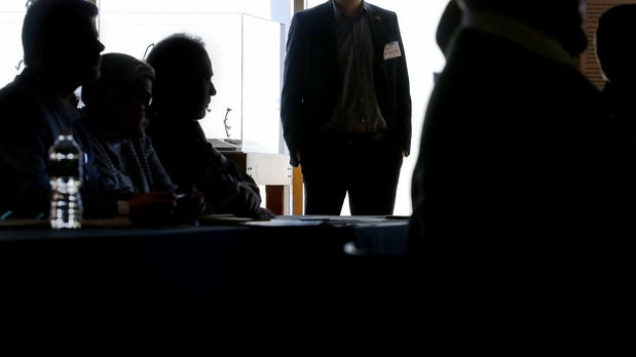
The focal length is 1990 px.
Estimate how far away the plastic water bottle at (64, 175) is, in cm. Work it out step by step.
Edge pixels: (65, 132), (65, 229)
Real size ≈ 23.9 cm
Apparent size = 229 - 132 = 97 px
Distance from the camera = focal length × real size / apparent size = 1990 × 23.9 / 97 = 490.3 cm
